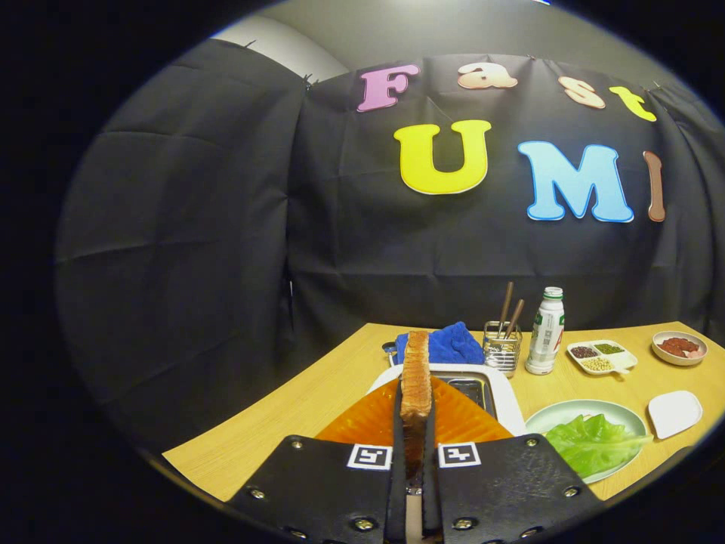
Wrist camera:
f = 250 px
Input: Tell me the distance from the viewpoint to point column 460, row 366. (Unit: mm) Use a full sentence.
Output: Point column 460, row 366 has a depth from the camera of 204 millimeters.
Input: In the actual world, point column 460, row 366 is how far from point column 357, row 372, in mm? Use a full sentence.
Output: The segment joining point column 460, row 366 and point column 357, row 372 has a length of 332 millimeters.
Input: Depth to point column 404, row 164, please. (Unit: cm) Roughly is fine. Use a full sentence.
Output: From the viewpoint of this photo, point column 404, row 164 is 73 centimeters away.
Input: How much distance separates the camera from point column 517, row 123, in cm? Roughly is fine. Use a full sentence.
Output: Point column 517, row 123 is at a depth of 55 centimeters.
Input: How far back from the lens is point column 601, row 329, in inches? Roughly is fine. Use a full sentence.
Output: Looking through the camera, point column 601, row 329 is about 19 inches away.
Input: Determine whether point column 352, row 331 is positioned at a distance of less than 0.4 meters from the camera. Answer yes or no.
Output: No
